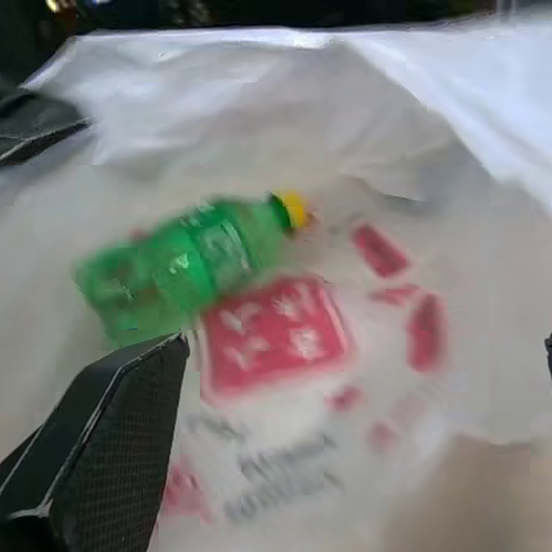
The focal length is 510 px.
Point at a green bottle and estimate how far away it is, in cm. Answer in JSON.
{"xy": [176, 265], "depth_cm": 25.6}
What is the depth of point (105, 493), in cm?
6.6
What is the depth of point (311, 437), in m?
0.251
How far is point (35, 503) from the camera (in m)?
0.057
